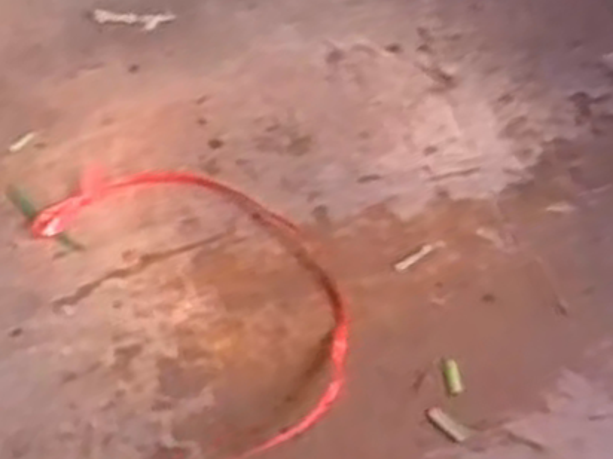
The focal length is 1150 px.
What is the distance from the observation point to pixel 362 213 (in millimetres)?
589

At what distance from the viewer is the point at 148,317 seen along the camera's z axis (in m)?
0.548

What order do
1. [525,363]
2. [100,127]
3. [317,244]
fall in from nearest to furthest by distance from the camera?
[525,363], [317,244], [100,127]

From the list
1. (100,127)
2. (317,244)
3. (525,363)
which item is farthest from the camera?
(100,127)

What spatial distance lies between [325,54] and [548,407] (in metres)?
0.254

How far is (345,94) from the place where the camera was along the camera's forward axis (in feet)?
2.101

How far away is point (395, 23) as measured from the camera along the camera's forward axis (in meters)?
0.688

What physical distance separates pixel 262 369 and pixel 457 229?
12.4cm

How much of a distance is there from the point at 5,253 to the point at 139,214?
6.8 centimetres

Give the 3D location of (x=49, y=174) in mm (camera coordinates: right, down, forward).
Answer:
(-134, -29, 612)

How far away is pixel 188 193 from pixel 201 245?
3.4 cm

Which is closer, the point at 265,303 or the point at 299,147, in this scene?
the point at 265,303

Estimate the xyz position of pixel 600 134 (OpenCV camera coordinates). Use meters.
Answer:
(0.159, -0.052, 0.618)

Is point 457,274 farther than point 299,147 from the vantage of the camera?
No

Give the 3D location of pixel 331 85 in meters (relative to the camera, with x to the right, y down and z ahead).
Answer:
(0.014, -0.081, 0.646)

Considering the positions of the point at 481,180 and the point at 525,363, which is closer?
the point at 525,363

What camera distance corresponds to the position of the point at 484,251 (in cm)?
56.9

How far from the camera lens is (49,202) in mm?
597

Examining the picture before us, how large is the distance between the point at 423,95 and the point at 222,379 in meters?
0.210

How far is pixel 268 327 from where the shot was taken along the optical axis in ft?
1.783

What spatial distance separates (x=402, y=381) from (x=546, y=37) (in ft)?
0.825

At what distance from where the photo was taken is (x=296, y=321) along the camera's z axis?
1.786 ft

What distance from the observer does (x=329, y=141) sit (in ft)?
2.028
